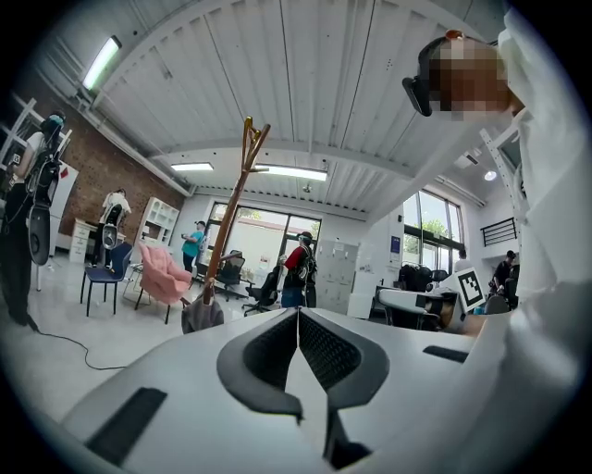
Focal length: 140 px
Operator: how far away is the surface at x=300, y=219 from the surface at x=317, y=227
A) 0.36 m
B) 0.54 m
C) 0.23 m
Robot: B)
Operator: how far away is the surface at x=317, y=227 from the camera in this shot
A) 2.33 m
B) 3.81 m
Robot: B)
Operator: depth from camera for the surface at x=170, y=242
A) 1.83 m
B) 3.61 m
C) 7.11 m
Robot: B)
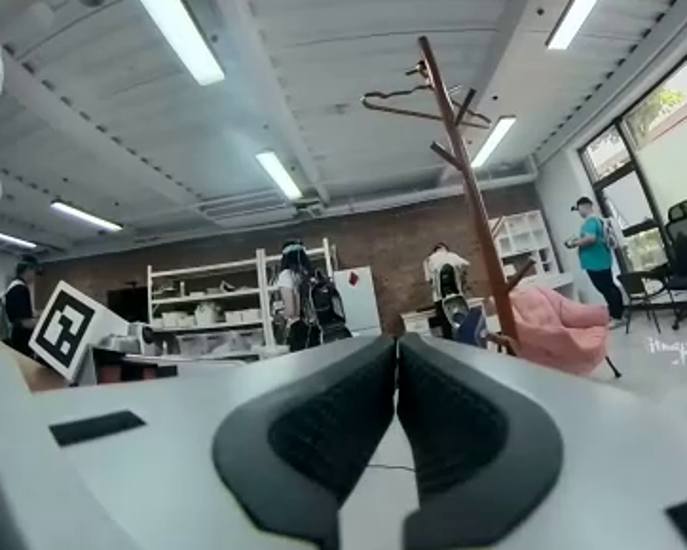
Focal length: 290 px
Operator: how far away is the surface at x=388, y=143 from the surface at x=560, y=310
A) 1.73 m
B) 2.69 m
Robot: B)
Operator: how far away is the rack at x=469, y=188 from the camera in this shot
A) 1.91 m
B) 1.03 m
C) 3.54 m
D) 0.55 m
Robot: D)
Operator: depth from camera for the surface at x=623, y=110
A) 4.38 m
B) 2.10 m
Robot: B)
